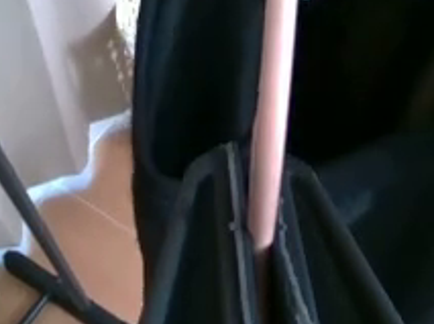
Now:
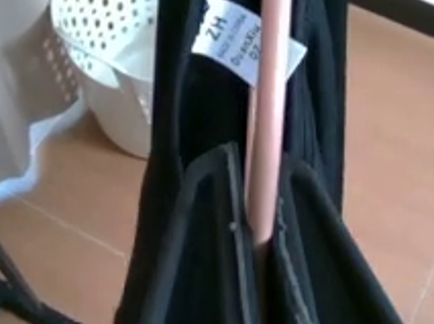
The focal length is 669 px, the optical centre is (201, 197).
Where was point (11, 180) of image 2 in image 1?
[68, 177]
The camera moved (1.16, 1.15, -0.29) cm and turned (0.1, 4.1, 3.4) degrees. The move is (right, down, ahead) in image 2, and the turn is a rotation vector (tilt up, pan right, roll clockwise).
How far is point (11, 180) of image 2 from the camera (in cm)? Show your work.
In image 1: (68, 177)
Lens distortion: small
Corrected for the turn = (68, 177) rotated by (-0.1, -4.1, -3.4) degrees = (17, 187)
Parallax in y = 187 - 180 = 7 px, too small to triangulate
Estimated depth ≈ 131.2 cm
